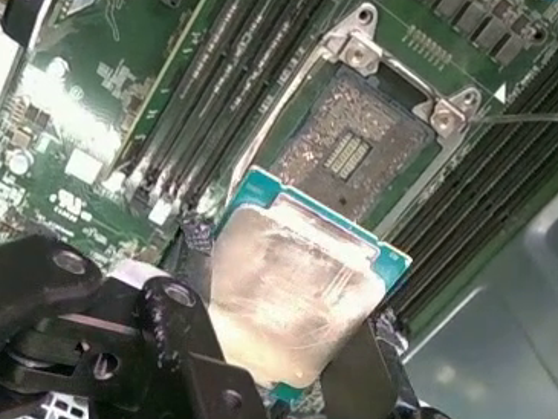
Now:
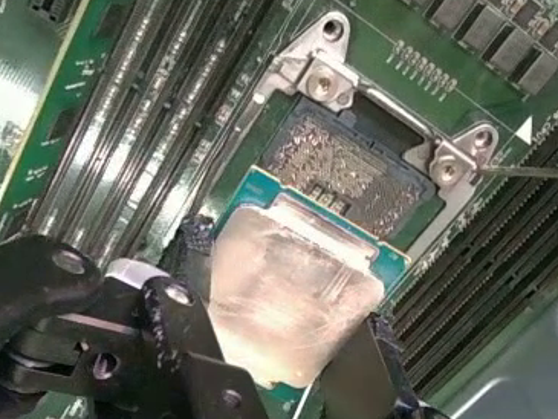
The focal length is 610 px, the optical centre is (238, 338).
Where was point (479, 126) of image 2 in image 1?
[467, 89]
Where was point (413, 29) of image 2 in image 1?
[422, 17]
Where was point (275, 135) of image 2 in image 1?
[321, 92]
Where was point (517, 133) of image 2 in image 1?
[495, 95]
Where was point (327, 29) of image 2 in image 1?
[361, 16]
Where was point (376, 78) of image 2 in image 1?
[395, 52]
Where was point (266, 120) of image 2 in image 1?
[315, 81]
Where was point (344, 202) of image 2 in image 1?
[369, 144]
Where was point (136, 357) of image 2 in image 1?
on the gripper
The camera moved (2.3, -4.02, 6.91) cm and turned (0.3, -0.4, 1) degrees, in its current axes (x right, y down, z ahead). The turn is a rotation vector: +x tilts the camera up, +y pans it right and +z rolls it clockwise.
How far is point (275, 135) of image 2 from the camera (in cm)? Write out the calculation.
Same point in image 1: (321, 92)
Lens distortion: small
Without the rotation = (321, 92) rotated by (-0.3, 0.4, -1) degrees = (321, 94)
Disparity in x = 321 - 275 = 46 px
Pixels from centre = 321 - 238 = 83 px
Depth = (focal length * move right - pixels from centre * move ahead) / disparity = (610 * 2.3 - 83 * 6.91) / 46 = (1403 - 573.53) / 46 = 829.47 / 46 = 18.0 cm
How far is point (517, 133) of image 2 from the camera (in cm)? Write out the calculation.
Same point in image 1: (495, 95)
Lens distortion: small
Without the rotation = (495, 95) rotated by (-0.3, 0.4, -1) degrees = (495, 93)
Disparity in y = 93 - 133 = -40 px
Pixels from centre = 93 - 338 = -245 px
Depth = (focal length * move down - pixels from centre * move ahead) / disparity = (610 * (-4.02) - (-245) * 6.91) / (-40) = (-2452.2 - (-1692.95)) / (-40) = -759.25 / (-40) = 19.0 cm
